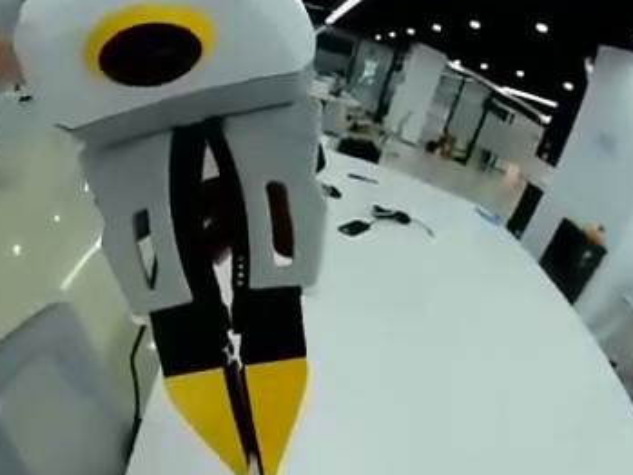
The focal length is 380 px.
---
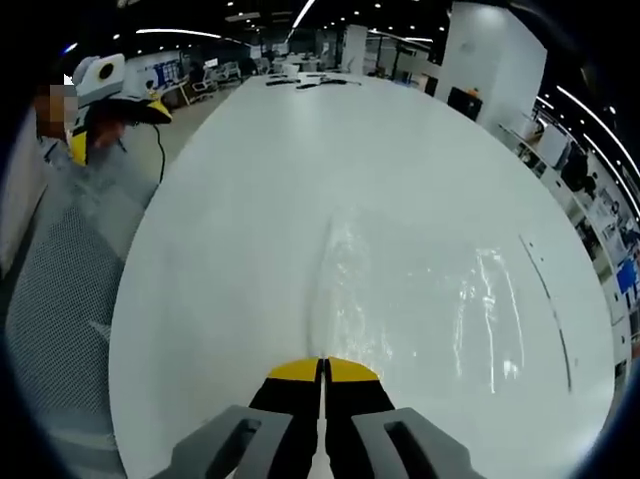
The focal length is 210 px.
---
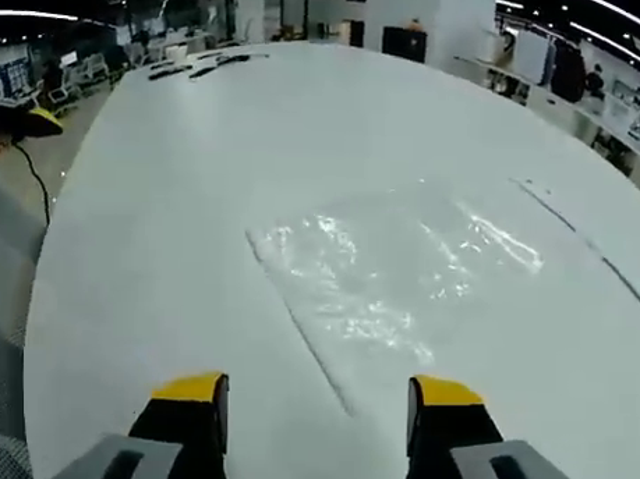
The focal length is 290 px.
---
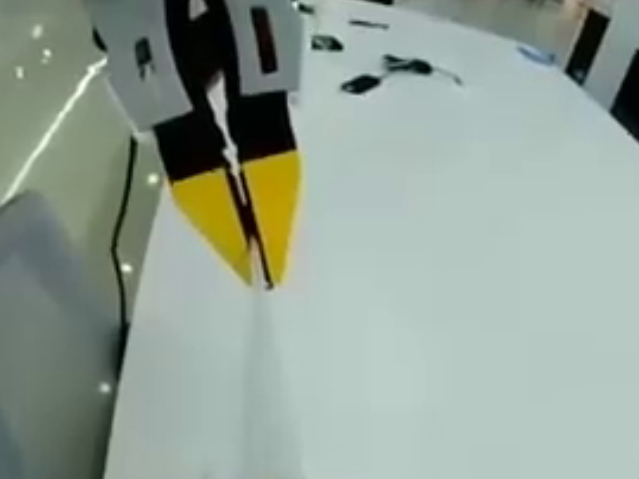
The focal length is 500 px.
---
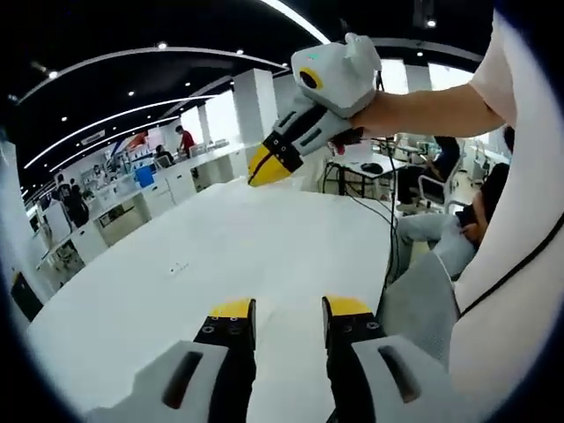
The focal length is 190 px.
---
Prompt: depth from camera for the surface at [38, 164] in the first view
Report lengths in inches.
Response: The range from the camera to the surface at [38, 164] in the first view is 117.0 inches.

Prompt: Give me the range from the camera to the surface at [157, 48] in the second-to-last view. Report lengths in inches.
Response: The surface at [157, 48] in the second-to-last view sits 6.6 inches from the camera.

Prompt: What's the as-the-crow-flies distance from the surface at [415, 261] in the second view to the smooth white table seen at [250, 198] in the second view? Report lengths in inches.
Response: The estimated distance from the smooth white table seen at [250, 198] in the second view to the surface at [415, 261] in the second view is 7.7 inches.

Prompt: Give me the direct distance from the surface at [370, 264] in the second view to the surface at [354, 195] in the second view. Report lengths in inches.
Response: distance from the surface at [370, 264] in the second view to the surface at [354, 195] in the second view is roughly 3.9 inches

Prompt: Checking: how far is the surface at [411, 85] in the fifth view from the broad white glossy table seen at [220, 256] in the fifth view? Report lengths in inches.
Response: The distance separating the surface at [411, 85] in the fifth view and the broad white glossy table seen at [220, 256] in the fifth view is roughly 187.9 inches.

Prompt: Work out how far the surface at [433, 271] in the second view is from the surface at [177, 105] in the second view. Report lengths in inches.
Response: The vector from the surface at [433, 271] in the second view to the surface at [177, 105] in the second view has a length of 231.1 inches.

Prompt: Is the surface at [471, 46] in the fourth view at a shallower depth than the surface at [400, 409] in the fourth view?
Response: No.

